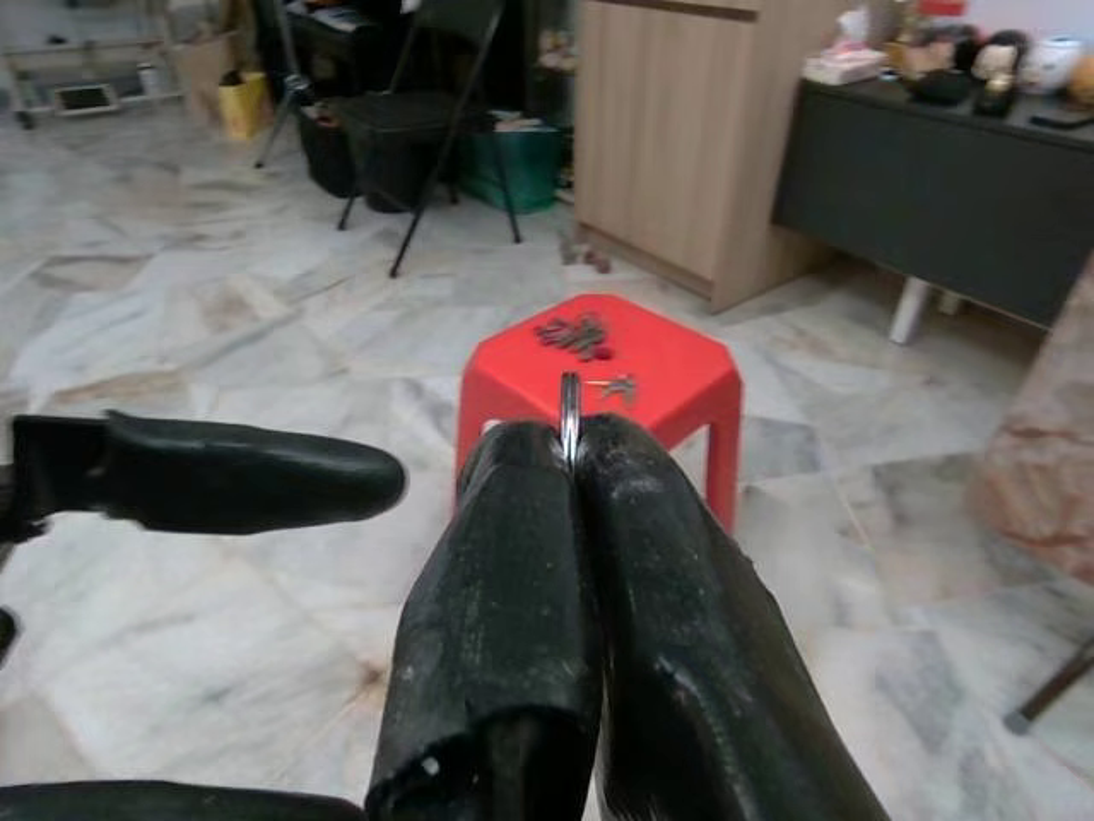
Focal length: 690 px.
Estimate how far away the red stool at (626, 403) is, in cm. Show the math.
Actual span ≈ 36.3 cm
Edges: (466, 369), (738, 428)
Span in the image = √((738 - 466)² + (428 - 369)²) = 278 px
Depth = focal length · actual span / span in the image = 690 · 36.3 / 278 = 90.1 cm
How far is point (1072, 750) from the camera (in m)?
0.900
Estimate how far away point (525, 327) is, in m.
0.900
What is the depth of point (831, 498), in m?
1.262
